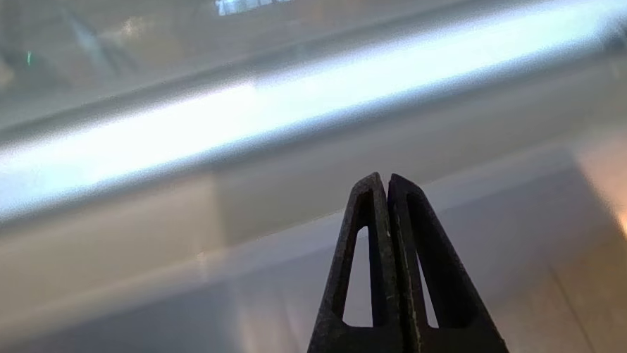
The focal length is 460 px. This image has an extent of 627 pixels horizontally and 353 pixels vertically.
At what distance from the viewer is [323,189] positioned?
268 mm

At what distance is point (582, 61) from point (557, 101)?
3.8 centimetres

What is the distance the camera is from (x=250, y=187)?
27.1 centimetres

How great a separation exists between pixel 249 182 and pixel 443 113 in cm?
12.8

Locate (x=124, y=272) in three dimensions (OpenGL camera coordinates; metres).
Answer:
(-0.103, -0.053, -0.253)

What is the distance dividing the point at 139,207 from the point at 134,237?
18 millimetres

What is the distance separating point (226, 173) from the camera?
276 mm

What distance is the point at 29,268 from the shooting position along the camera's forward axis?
258 mm

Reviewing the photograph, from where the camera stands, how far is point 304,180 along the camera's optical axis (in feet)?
0.889

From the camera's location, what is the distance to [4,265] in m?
0.260

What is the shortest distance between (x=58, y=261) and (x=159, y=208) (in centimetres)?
6.1

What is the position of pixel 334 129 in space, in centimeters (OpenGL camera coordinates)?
(1.4, 2.9, -28.4)

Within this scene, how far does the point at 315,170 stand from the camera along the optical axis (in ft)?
0.896

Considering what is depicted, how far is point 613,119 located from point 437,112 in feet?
0.373

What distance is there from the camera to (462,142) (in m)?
0.276

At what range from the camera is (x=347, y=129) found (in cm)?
28.3

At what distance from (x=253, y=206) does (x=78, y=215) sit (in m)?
0.101

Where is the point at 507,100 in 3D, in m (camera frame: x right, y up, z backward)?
(0.125, 0.049, -0.286)
